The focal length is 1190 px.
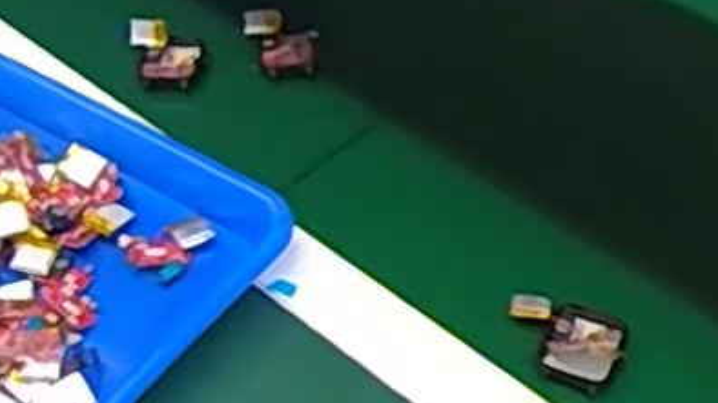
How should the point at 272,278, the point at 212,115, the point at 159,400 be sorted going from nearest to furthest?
the point at 159,400, the point at 272,278, the point at 212,115

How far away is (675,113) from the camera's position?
51.22 inches

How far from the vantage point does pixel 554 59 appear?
137.7 cm

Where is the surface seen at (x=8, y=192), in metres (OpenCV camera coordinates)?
(-0.181, -0.005, 0.623)

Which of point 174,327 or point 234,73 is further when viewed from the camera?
point 234,73

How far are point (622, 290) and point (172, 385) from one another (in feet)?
0.731

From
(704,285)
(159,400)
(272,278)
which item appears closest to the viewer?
(159,400)

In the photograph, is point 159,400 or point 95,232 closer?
point 159,400

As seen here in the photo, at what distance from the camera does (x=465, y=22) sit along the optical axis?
143.7 cm

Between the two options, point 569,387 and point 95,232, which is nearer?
point 569,387

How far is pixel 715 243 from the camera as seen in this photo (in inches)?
50.85

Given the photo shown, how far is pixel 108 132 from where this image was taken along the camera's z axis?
69.2cm

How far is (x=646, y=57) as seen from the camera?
1.319 meters

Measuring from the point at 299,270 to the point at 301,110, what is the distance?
0.119 m

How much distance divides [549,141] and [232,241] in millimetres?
822

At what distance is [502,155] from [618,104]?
0.150 metres

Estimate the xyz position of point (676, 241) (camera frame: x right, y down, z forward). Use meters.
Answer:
(0.352, 0.044, 1.304)

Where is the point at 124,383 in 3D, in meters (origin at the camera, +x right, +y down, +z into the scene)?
(-0.103, 0.080, 0.527)

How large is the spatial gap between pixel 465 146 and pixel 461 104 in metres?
0.052

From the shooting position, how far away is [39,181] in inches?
24.78

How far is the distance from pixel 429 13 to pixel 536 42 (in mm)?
146

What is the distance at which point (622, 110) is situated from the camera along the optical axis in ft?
4.374

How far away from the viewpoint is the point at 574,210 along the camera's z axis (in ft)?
4.421
